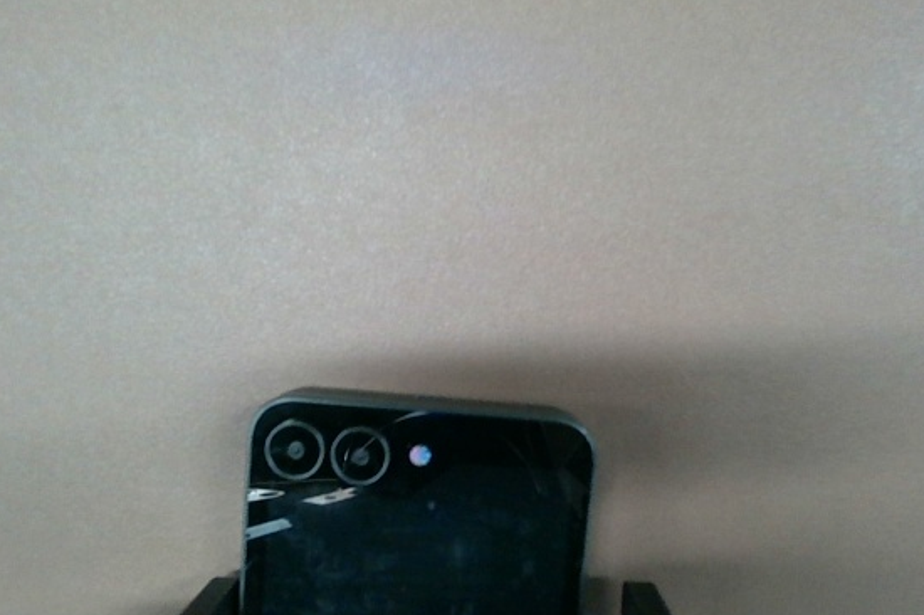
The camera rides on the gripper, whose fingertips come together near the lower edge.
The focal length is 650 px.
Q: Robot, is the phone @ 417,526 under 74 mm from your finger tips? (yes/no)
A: Yes.
